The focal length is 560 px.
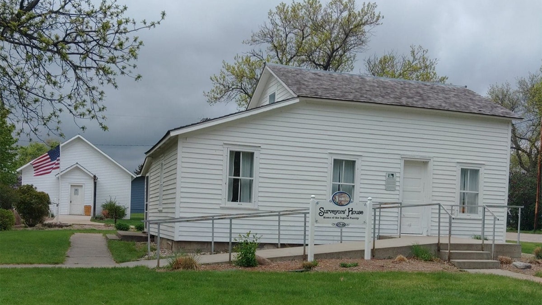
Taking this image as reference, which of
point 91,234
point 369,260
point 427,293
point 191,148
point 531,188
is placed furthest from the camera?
point 531,188

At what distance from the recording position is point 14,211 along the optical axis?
1103 inches

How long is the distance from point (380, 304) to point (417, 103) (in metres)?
9.73

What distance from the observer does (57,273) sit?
10.2 metres

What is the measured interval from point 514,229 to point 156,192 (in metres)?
28.3

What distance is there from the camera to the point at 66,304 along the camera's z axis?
24.4 ft

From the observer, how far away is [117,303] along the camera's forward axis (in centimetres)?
748

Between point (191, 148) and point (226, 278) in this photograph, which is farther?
point (191, 148)

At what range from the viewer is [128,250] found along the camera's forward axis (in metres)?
15.3

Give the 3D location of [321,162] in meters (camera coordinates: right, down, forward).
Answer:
(1.41, 0.29, 15.60)

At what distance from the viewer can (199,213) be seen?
1464 centimetres

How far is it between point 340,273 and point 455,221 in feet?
24.9

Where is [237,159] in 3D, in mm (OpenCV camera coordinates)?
(-912, 184, 15102)

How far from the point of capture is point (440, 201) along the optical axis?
646 inches

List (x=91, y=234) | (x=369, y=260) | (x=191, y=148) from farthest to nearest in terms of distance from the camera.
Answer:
(x=91, y=234) → (x=191, y=148) → (x=369, y=260)

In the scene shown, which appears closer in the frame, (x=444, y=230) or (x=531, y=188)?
(x=444, y=230)

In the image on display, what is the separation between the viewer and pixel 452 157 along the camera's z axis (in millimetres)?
16625

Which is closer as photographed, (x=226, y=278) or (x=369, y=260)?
(x=226, y=278)

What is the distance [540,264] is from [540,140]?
22.9m

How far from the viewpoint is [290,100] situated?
1517 cm

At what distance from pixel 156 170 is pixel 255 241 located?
7.17m

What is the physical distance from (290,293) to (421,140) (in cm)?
939

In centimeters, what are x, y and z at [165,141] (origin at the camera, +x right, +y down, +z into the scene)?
(-294, -31, 1548)
